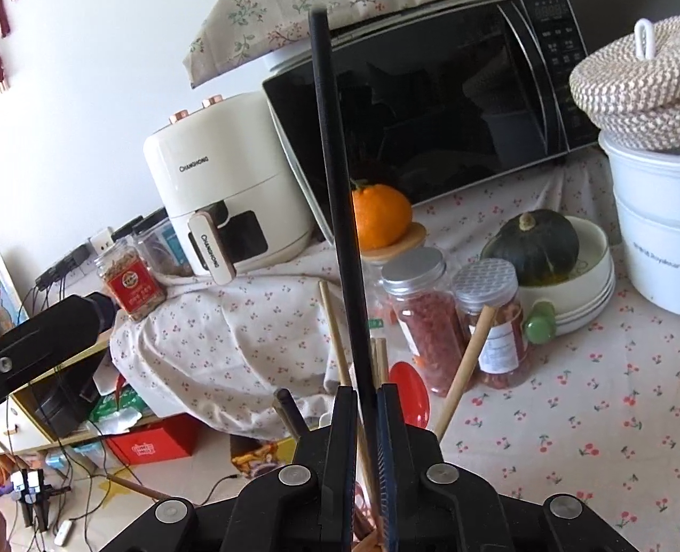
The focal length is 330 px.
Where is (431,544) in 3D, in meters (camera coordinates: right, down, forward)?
(0.017, 0.052, 0.062)

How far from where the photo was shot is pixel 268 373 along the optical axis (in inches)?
26.11

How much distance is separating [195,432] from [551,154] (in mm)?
1056

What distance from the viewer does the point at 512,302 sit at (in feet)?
1.066

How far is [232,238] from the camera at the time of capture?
0.629 meters

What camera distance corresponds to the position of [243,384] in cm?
67.1

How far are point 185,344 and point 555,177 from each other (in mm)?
684

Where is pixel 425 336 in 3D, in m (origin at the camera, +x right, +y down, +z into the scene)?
(0.078, 0.055, 0.352)

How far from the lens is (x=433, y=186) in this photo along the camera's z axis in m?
0.536

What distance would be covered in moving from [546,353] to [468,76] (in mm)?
366

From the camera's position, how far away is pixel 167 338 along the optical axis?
2.172 feet

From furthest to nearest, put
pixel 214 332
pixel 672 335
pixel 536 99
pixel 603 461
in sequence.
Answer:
pixel 214 332, pixel 536 99, pixel 672 335, pixel 603 461

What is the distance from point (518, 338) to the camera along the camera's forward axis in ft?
1.088

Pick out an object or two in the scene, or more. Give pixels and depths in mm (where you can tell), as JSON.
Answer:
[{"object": "cherry-print worktop", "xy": [657, 438], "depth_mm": 226}, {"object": "long black chopstick", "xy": [334, 209]}]

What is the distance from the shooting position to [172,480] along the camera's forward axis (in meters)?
0.874

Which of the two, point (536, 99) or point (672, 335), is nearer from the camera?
point (672, 335)

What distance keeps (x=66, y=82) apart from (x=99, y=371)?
29.65 inches

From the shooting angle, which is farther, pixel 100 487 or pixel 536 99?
pixel 100 487
